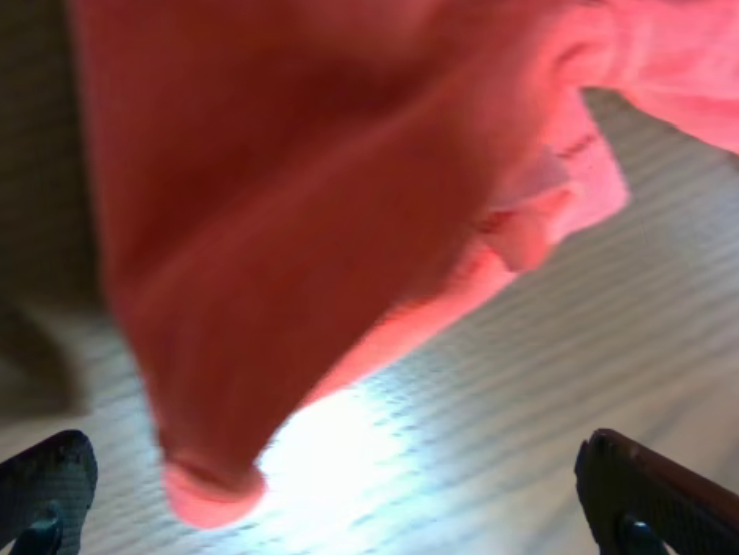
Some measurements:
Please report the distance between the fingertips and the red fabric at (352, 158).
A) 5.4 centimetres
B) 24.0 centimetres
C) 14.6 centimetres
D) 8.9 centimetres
A

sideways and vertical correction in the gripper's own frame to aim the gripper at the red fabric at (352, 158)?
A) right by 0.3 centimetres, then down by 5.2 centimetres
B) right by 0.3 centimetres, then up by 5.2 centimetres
B

